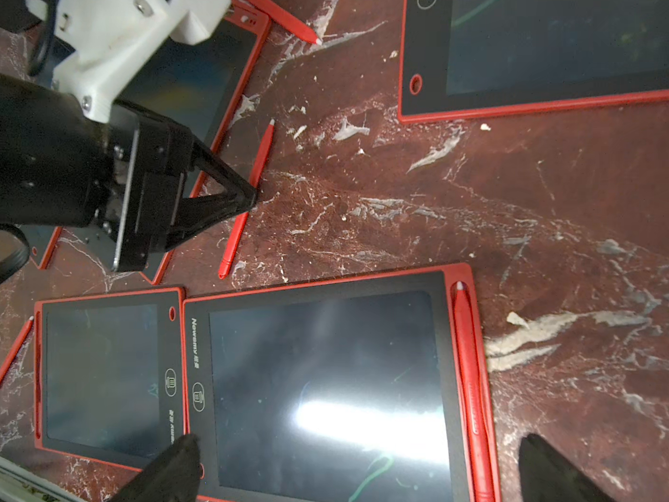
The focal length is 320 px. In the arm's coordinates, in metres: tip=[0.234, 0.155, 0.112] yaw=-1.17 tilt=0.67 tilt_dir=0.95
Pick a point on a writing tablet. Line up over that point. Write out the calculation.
Writing tablet: pixel (321, 375)
Spot straight below the gripper: (423, 378)
Gap right in the picture ≈ -0.066 m
Gap up in the picture ≈ -0.006 m
Picture right, in the arm's axes = (cos(yaw), sin(yaw)) = (cos(-1.17), sin(-1.17)) = (0.390, -0.921)
Picture up, in the arm's axes = (-sin(yaw), cos(yaw)) = (0.921, 0.390)
Move = gap right * picture right + gap up * picture up = -0.066 * (0.390, -0.921) + (-0.006) * (0.921, 0.390) = (-0.031, 0.058) m
Target = tip + move = (0.234, 0.155) + (-0.031, 0.058) = (0.203, 0.213) m
Distance to move = sqrt((-0.031)^2 + 0.058^2) = 0.066 m
Lined up to begin with (within 0.02 m)? 0.066 >= 0.02, so no
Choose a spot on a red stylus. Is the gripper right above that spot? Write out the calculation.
Red stylus: pixel (26, 328)
Spot straight below the gripper: (423, 378)
Gap right in the picture ≈ -0.437 m
Gap up in the picture ≈ 0.009 m
Picture right, in the arm's axes = (cos(yaw), sin(yaw)) = (cos(-1.17), sin(-1.17)) = (0.390, -0.921)
Picture up, in the arm's axes = (-sin(yaw), cos(yaw)) = (0.921, 0.390)
Move = gap right * picture right + gap up * picture up = -0.437 * (0.390, -0.921) + 0.009 * (0.921, 0.390) = (-0.162, 0.406) m
Target = tip + move = (0.234, 0.155) + (-0.162, 0.406) = (0.072, 0.561) m
Distance to move = sqrt((-0.162)^2 + 0.406^2) = 0.437 m
Lined up (within 0.02 m)? 0.437 >= 0.02, so no
